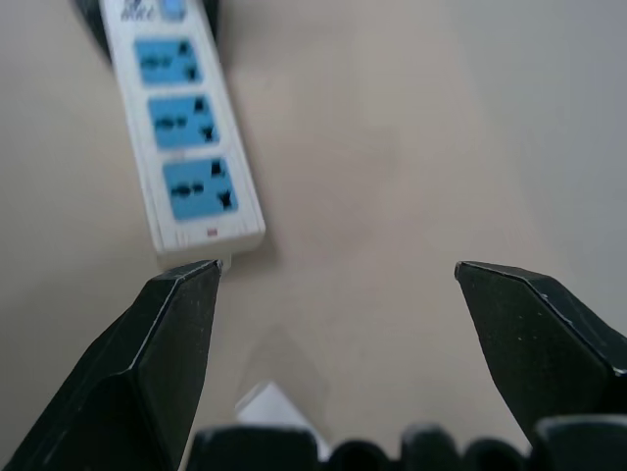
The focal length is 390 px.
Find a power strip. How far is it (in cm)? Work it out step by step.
Location: (203, 211)
Edge pixels: (131, 136), (232, 113)
Size in pixels = √((232 − 131)² + (136 − 113)²) = 104 px
True size ≈ 5.5 cm
Depth = focal length × true size ÷ size in pixels = 390 × 5.5 ÷ 104 = 20.6 cm
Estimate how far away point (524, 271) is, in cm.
8.2
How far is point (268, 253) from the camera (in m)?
0.223
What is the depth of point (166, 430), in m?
0.065
